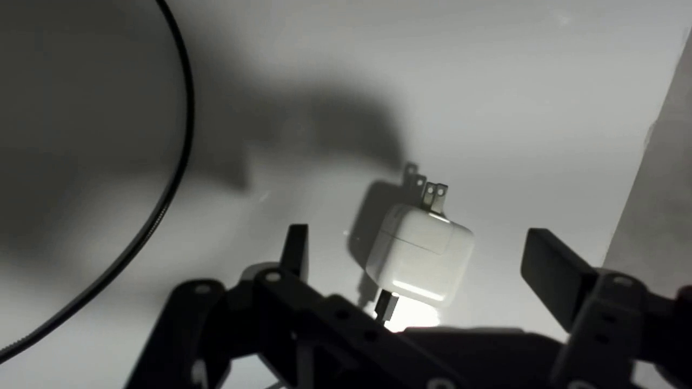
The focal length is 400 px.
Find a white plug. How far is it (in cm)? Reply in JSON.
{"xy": [419, 257], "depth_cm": 19.7}
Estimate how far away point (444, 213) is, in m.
0.23
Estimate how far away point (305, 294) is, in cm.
10.5
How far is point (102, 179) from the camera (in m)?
0.19
